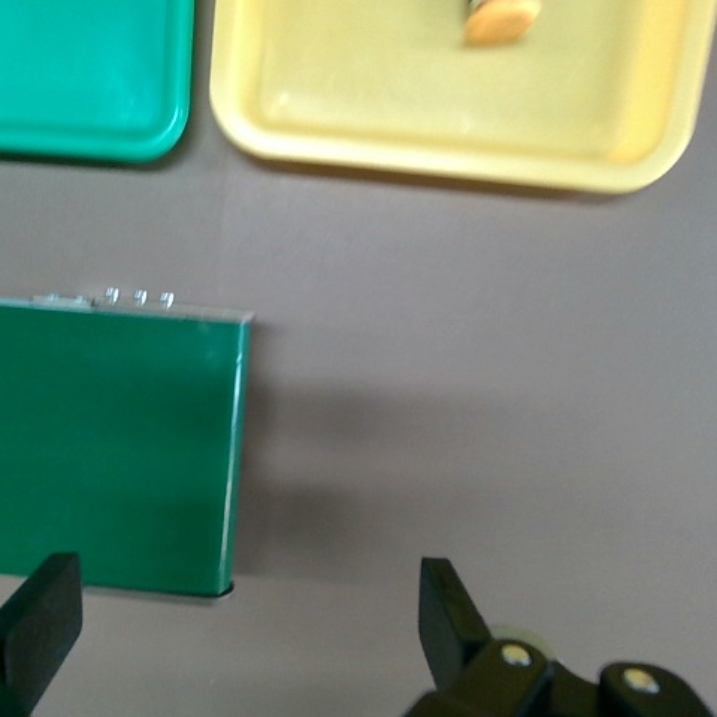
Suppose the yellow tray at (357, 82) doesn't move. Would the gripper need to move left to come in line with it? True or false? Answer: false
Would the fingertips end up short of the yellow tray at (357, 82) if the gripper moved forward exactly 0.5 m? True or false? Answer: false
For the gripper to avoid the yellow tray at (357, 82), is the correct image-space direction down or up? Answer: down
